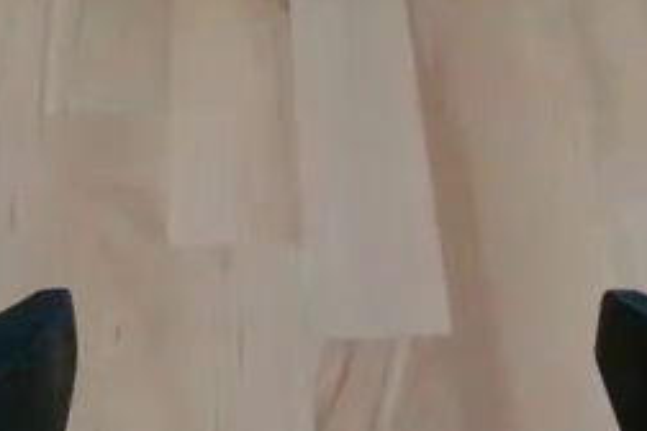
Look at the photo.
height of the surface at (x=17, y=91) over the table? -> 0 mm.
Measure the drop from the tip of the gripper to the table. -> 154 mm.
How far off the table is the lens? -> 259 mm.
